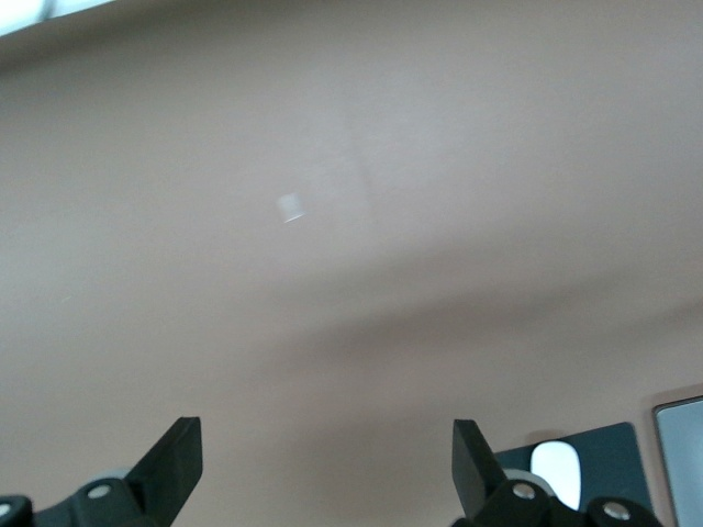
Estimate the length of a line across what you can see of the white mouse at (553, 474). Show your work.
Physical size ≈ 5.7 cm
Edges: (535, 474), (580, 474)
Apparent size = 580 - 535 = 45 px
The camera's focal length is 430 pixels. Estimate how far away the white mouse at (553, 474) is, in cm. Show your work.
Depth = focal length · physical size / apparent size = 430 · 5.7 / 45 = 54.5 cm
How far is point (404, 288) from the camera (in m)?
0.53
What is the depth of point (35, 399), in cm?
58.3
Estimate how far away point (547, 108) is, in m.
0.48
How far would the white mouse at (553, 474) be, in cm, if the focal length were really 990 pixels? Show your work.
Depth = focal length · physical size / apparent size = 990 · 5.7 / 45 = 125.4 cm
